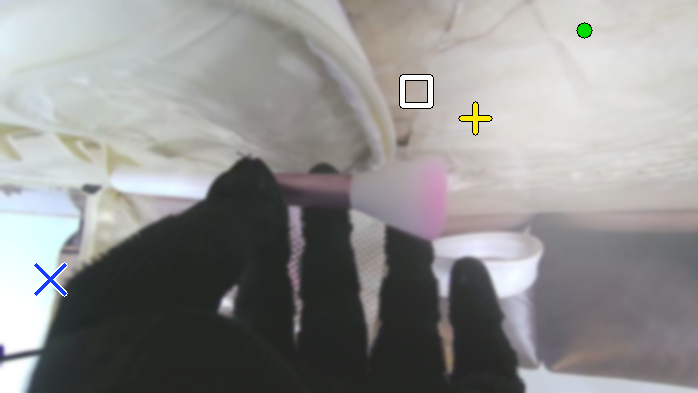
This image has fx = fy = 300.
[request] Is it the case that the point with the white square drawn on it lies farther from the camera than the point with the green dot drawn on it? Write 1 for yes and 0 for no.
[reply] 1
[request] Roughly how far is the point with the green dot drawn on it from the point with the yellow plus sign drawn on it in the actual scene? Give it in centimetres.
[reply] 4.8 centimeters
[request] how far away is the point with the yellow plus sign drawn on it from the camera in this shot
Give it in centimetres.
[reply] 11.9 centimeters
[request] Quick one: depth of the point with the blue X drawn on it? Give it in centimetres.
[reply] 80.3 centimeters
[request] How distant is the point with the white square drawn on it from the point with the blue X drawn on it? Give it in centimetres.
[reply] 110.4 centimeters
